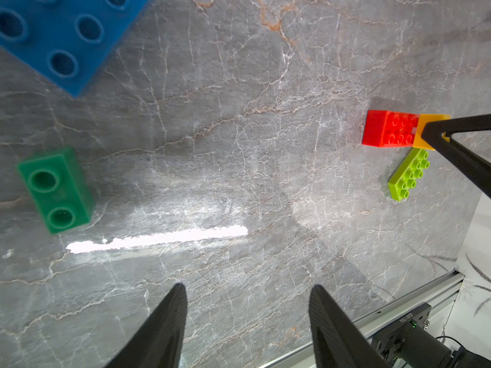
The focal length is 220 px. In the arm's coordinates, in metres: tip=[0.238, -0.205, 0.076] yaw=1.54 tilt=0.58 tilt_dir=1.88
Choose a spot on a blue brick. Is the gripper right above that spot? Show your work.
Blue brick: pixel (59, 24)
Spot straight below the gripper: (194, 228)
Offset right in the picture ≈ -0.050 m
Offset up in the picture ≈ 0.103 m
Picture right, in the arm's axes = (cos(yaw), sin(yaw)) = (cos(1.54), sin(1.54)) = (0.031, 1.000)
Picture up, in the arm's axes = (-sin(yaw), cos(yaw)) = (-1.000, 0.031)
Move = offset right * picture right + offset up * picture up = -0.050 * (0.031, 1.000) + 0.103 * (-1.000, 0.031) = (-0.105, -0.047) m
New position = tip + move = (0.238, -0.205) + (-0.105, -0.047) = (0.133, -0.252) m
Length of the move = sqrt((-0.105)^2 + (-0.047)^2) = 0.115 m
Lined up (within 0.02 m)? 0.115 >= 0.02, so no
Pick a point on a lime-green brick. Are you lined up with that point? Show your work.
Lime-green brick: pixel (50, 171)
Spot straight below the gripper: (194, 228)
Offset right in the picture ≈ -0.063 m
Offset up in the picture ≈ 0.052 m
Picture right, in the arm's axes = (cos(yaw), sin(yaw)) = (cos(1.54), sin(1.54)) = (0.031, 1.000)
Picture up, in the arm's axes = (-sin(yaw), cos(yaw)) = (-1.000, 0.031)
Move = offset right * picture right + offset up * picture up = -0.063 * (0.031, 1.000) + 0.052 * (-1.000, 0.031) = (-0.054, -0.061) m
New position = tip + move = (0.238, -0.205) + (-0.054, -0.061) = (0.184, -0.266) m
Length of the move = sqrt((-0.054)^2 + (-0.061)^2) = 0.081 m
Lined up (within 0.02 m)? 0.081 >= 0.02, so no
